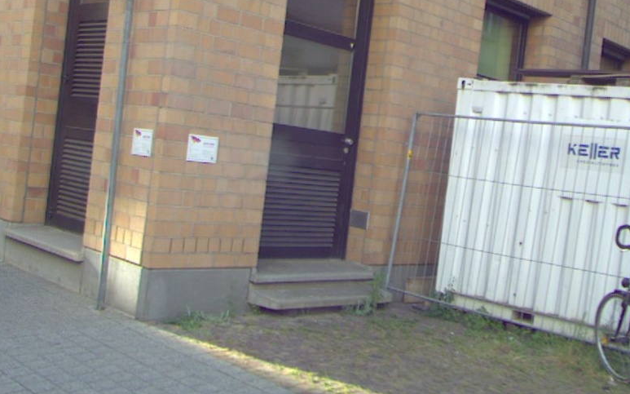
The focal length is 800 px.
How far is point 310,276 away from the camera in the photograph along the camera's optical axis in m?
7.77

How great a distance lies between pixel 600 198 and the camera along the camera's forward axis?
710 cm

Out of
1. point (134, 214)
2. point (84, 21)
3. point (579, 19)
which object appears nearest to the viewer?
point (134, 214)

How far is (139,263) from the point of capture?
671cm

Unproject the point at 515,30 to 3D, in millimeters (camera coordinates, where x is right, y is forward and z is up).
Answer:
(2707, 10636, 2155)

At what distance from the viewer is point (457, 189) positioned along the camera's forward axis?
8.25 metres

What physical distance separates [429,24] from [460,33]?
0.53m

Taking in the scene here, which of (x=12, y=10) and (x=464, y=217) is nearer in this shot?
(x=464, y=217)

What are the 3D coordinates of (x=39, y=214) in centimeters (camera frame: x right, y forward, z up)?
(-287, 864, -18)

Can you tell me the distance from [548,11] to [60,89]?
19.6ft

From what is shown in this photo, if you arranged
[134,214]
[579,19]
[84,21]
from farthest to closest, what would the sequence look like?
[579,19] → [84,21] → [134,214]

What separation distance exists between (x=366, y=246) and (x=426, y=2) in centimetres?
258

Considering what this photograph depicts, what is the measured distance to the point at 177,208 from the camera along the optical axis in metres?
6.65

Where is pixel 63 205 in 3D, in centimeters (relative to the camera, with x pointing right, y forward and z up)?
(-261, 858, -9)

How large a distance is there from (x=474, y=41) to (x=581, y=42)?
2492 millimetres

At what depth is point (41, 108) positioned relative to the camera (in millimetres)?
8529

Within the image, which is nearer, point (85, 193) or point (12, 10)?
point (85, 193)

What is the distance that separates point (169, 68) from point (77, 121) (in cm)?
230

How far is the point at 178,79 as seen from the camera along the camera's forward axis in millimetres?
6518

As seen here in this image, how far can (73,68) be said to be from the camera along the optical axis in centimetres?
848

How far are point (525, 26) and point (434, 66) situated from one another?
2382 millimetres

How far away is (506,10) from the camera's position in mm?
10012

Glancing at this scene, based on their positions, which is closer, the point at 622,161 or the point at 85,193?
the point at 622,161
